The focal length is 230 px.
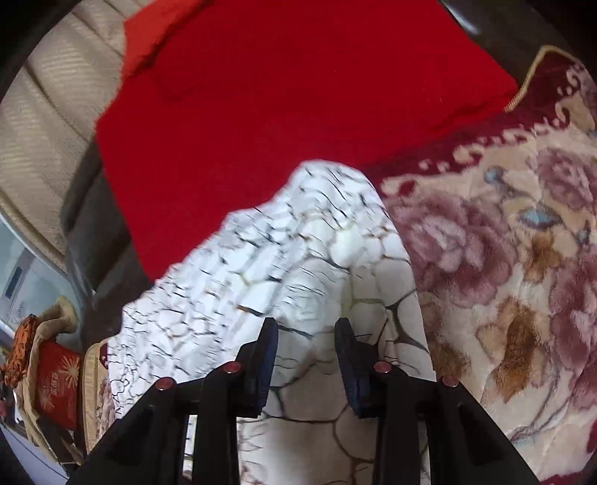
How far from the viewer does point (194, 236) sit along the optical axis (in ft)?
1.29

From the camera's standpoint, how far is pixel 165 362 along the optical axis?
0.21 m

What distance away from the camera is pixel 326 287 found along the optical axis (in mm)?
157

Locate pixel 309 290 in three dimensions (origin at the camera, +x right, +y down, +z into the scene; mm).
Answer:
(6, 20, 160)

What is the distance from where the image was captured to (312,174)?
0.21 meters

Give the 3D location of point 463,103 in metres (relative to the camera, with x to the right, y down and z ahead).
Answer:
(0.280, -0.272, 0.244)

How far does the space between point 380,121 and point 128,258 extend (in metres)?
0.61

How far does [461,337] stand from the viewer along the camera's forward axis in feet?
0.36

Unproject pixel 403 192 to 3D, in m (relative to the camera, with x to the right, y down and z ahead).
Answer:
(0.117, -0.078, 0.232)

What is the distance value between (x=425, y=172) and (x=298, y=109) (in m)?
0.22

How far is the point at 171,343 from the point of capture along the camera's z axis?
0.23m

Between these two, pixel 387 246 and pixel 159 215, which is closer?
pixel 387 246

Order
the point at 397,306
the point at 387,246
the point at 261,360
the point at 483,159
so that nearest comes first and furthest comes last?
the point at 261,360 → the point at 397,306 → the point at 387,246 → the point at 483,159

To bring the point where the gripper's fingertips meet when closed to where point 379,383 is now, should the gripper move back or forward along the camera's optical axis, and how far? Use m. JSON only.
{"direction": "back", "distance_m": 0.058}

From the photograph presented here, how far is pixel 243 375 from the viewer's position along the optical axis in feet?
0.26

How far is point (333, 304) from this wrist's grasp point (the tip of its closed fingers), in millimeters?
29

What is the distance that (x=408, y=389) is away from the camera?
0.209 ft

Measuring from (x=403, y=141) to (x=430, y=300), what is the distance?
10.54 inches

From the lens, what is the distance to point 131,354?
261 millimetres

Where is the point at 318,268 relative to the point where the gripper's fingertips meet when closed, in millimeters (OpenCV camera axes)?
(12, -31, 37)

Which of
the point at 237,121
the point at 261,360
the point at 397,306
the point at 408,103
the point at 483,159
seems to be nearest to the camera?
the point at 261,360

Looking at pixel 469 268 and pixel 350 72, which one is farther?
pixel 350 72

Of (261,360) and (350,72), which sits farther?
(350,72)

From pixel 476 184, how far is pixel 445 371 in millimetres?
199

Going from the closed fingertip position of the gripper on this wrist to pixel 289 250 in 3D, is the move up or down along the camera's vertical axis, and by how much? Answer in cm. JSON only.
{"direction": "up", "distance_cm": 4.6}

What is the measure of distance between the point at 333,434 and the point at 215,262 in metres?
0.21

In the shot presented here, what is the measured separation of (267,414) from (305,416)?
27 millimetres
